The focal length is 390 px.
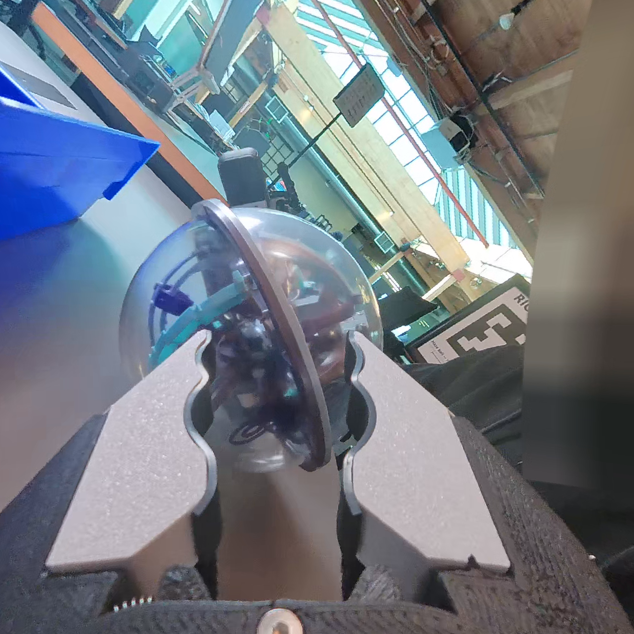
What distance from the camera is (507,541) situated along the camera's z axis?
64 millimetres

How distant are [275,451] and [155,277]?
0.093 metres

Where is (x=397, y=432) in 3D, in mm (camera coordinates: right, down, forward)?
(18, 27, 87)

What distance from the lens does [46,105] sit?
1.759 ft

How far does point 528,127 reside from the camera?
5.082m

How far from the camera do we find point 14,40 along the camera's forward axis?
65.4 cm

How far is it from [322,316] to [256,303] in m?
0.031

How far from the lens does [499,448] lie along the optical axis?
0.366 m

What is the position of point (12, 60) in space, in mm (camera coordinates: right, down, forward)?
(-426, -348, 558)

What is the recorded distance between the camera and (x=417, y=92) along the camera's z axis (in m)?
5.250

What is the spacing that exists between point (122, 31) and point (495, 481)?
4278 mm

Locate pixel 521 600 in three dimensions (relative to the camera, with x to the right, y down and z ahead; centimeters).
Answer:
(3.0, 4.3, 5.5)

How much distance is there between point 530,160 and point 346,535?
630.7 centimetres

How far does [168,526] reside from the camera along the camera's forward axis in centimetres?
6.0

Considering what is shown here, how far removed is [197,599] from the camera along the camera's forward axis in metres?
0.050

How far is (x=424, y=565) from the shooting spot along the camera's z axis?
59 millimetres

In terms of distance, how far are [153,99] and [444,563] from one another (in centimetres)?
116.7
